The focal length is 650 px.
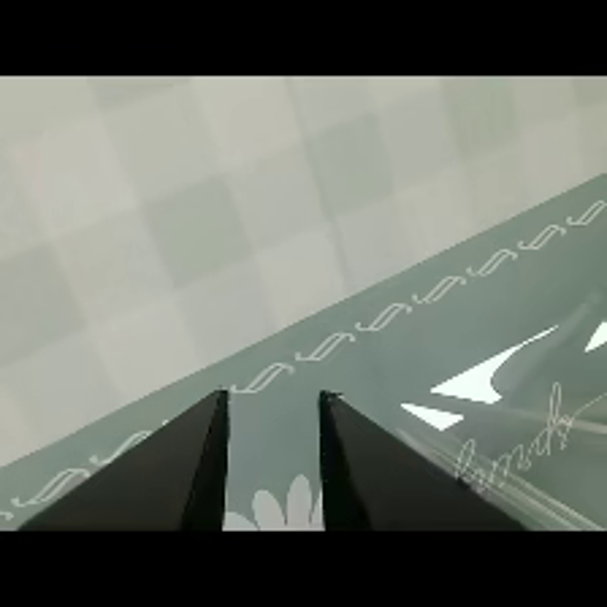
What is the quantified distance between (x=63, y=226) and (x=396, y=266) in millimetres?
160

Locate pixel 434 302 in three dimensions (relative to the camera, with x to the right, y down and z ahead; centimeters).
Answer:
(8.0, -0.6, 34.1)

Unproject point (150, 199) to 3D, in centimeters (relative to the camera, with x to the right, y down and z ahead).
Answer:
(-5.5, -4.8, 27.3)

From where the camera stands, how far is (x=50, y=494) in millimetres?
281

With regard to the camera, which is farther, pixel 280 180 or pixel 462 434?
pixel 462 434

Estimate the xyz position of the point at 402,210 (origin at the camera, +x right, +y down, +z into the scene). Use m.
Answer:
(0.059, -0.052, 0.322)

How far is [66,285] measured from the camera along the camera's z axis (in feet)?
0.876

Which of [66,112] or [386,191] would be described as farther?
[386,191]

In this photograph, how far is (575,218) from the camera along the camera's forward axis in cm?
36.8

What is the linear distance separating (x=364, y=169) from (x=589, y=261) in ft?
0.527

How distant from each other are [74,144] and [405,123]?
15.4 centimetres

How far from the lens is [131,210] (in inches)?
10.68

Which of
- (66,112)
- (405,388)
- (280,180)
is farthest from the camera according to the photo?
(405,388)

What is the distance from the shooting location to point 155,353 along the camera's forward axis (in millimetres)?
287

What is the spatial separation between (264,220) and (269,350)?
0.061 m

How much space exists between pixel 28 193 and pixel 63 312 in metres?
0.050

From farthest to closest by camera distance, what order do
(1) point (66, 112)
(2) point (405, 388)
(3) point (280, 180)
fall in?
(2) point (405, 388), (3) point (280, 180), (1) point (66, 112)

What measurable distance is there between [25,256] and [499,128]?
0.238 meters

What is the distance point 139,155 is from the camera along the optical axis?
26.8 cm

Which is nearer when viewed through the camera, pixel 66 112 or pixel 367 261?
pixel 66 112

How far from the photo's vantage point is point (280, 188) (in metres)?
0.295

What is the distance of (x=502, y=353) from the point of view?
36.6 centimetres

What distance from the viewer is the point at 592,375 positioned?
397 millimetres
